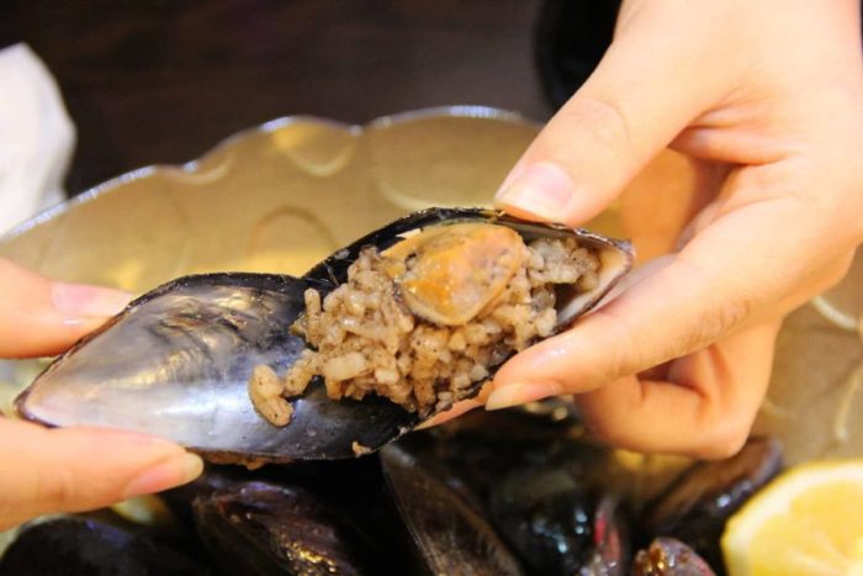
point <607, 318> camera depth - 25 centimeters
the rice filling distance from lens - 24 centimeters
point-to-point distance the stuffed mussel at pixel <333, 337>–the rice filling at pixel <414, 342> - 2 centimeters
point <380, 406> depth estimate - 26 centimeters
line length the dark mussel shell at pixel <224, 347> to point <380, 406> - 4 centimeters
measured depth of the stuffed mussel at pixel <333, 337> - 25 centimeters
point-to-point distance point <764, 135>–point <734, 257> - 4 centimeters
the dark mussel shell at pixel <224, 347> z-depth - 25 centimeters
